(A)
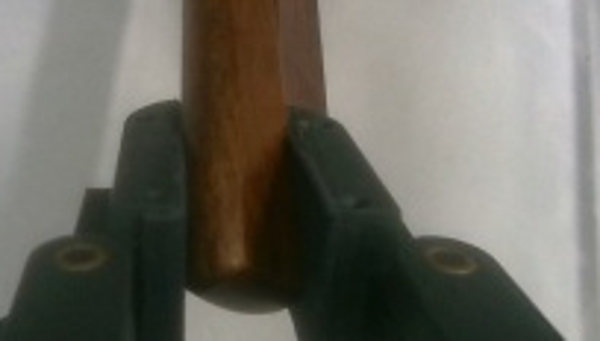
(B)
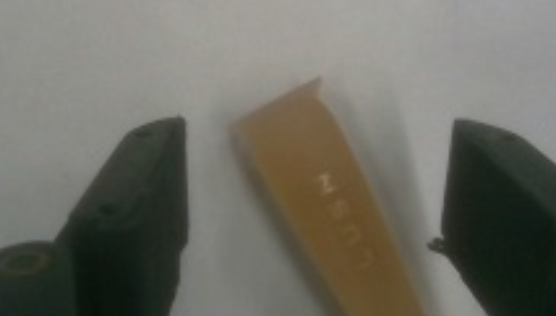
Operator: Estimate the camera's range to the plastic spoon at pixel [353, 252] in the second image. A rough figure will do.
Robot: 4 inches
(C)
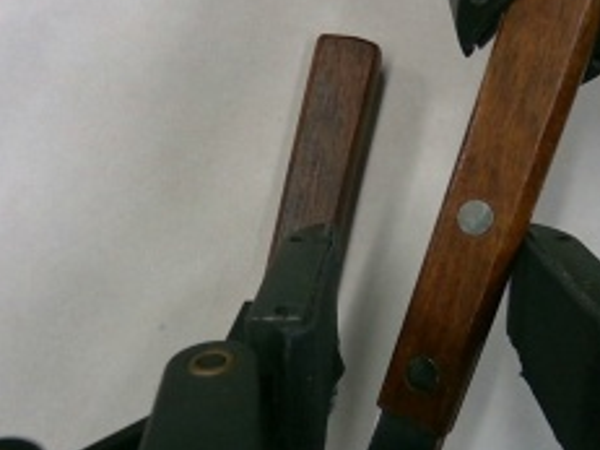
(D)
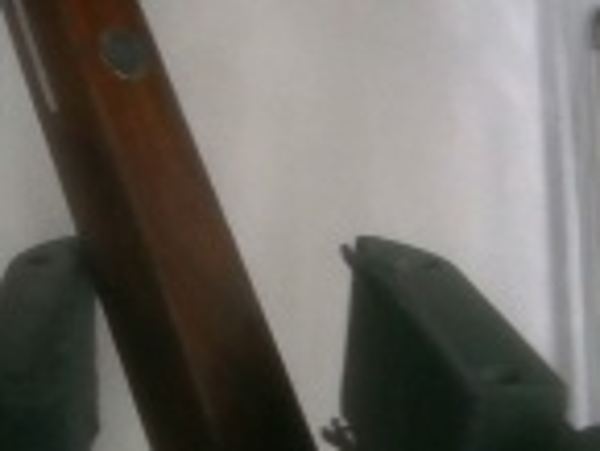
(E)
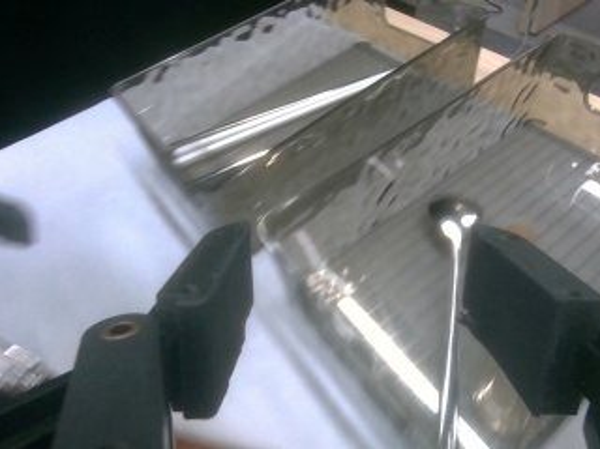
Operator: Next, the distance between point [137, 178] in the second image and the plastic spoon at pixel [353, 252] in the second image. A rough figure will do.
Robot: 2 inches
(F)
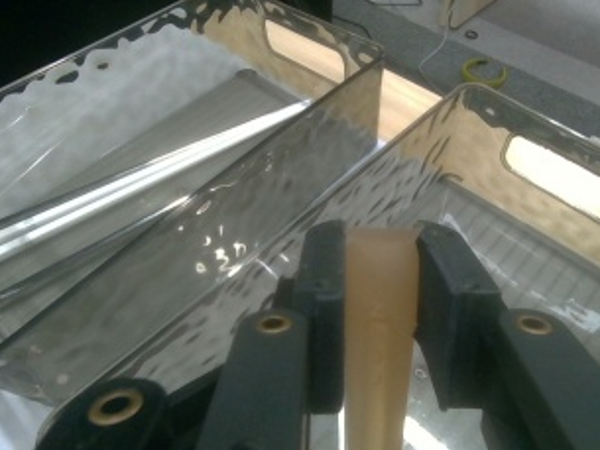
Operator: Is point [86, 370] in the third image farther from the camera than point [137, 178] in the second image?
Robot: yes
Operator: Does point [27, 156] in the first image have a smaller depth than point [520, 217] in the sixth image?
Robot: yes
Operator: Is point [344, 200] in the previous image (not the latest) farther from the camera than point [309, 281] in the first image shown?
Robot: yes
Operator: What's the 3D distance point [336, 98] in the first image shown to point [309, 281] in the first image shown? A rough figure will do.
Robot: 4 inches
